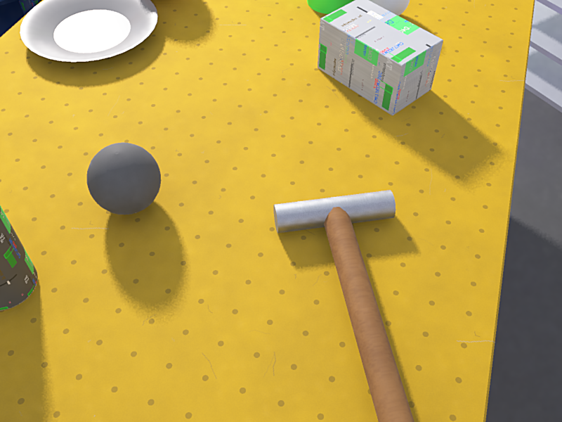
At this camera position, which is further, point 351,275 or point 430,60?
point 430,60

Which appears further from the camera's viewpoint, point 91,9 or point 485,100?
point 91,9

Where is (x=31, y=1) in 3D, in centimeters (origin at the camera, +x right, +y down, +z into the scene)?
(-83.7, -70.4, 197.0)

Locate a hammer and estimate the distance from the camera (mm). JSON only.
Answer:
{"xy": [356, 286], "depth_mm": 479}

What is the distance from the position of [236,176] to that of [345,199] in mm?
120

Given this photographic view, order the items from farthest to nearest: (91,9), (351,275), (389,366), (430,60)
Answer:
(91,9) → (430,60) → (351,275) → (389,366)

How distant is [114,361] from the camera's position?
0.463 m

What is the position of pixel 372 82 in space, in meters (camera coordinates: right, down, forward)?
(0.101, -0.142, 0.648)

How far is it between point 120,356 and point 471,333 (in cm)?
28.4

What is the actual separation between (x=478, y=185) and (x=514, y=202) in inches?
40.37

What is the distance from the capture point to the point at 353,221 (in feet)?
1.775

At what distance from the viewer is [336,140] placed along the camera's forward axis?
0.627 metres

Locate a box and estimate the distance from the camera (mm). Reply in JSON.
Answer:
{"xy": [378, 54], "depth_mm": 618}

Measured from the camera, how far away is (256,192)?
1.900ft

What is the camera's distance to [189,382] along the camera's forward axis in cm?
45.2

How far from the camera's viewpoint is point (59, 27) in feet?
2.482

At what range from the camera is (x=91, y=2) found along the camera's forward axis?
0.785 meters

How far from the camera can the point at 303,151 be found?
616mm

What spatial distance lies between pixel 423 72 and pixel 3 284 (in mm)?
467
